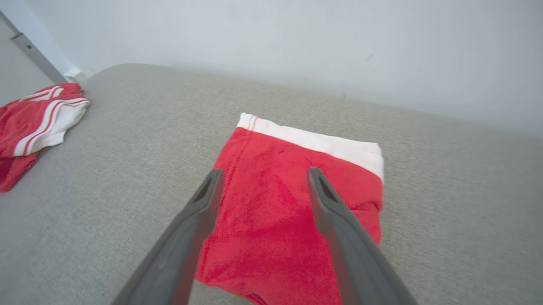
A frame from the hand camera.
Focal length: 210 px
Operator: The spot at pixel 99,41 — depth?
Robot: The camera sees the spot at pixel 99,41 at a depth of 26.1 in.
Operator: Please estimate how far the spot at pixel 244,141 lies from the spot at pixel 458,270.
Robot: Going straight from the spot at pixel 244,141 to the spot at pixel 458,270 covers 8.6 in.
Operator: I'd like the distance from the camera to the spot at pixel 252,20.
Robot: The estimated depth of the spot at pixel 252,20 from the camera is 16.7 in.
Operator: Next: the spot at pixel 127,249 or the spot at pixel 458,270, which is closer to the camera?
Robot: Of the spot at pixel 127,249 and the spot at pixel 458,270, the one in front from the camera's view is the spot at pixel 458,270.
